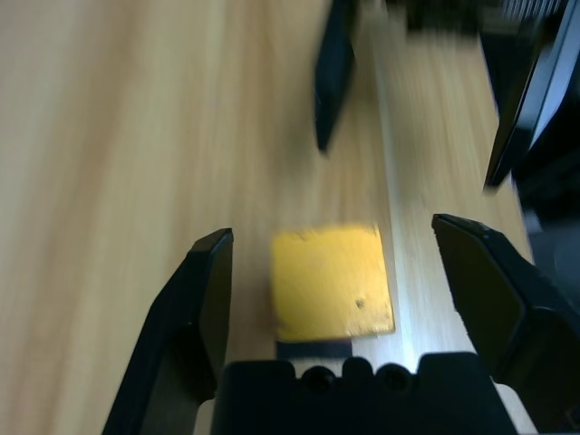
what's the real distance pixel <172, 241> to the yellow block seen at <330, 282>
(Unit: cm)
13.7

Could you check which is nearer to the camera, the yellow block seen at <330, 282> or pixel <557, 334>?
pixel <557, 334>

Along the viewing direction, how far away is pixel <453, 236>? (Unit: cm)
10.9

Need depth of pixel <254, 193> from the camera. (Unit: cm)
26.2

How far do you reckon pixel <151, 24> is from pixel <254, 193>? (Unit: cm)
19.5

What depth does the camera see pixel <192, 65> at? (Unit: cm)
30.4

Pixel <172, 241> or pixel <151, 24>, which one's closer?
pixel <172, 241>

